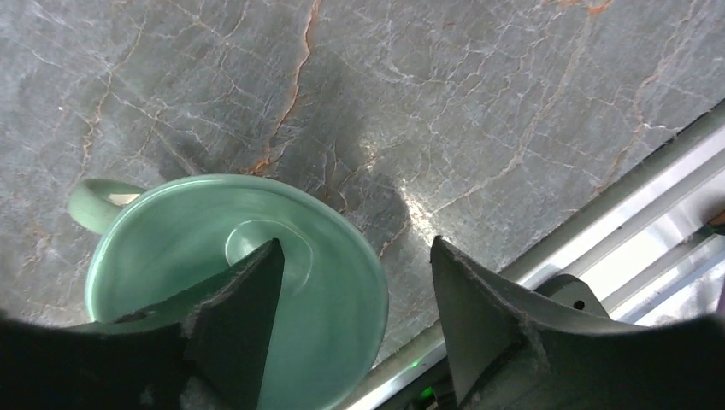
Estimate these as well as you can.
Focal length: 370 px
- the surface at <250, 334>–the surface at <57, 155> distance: 132 mm
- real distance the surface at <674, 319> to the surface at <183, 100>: 275 mm
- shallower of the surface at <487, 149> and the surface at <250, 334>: the surface at <250, 334>
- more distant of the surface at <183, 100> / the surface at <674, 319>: the surface at <674, 319>
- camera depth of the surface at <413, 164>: 175 mm
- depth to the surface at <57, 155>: 161 mm
